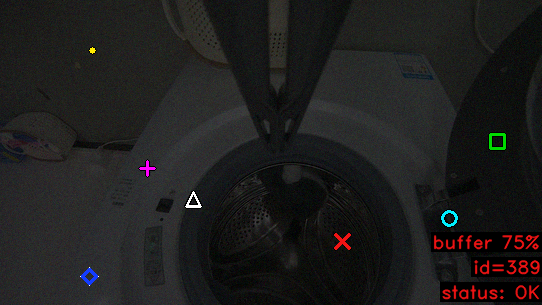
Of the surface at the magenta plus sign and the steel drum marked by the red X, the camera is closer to the surface at the magenta plus sign.
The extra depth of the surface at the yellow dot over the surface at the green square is 41cm.
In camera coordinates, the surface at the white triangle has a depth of 33cm.
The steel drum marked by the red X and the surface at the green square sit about 49cm from each other.
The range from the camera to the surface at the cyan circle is 29cm.
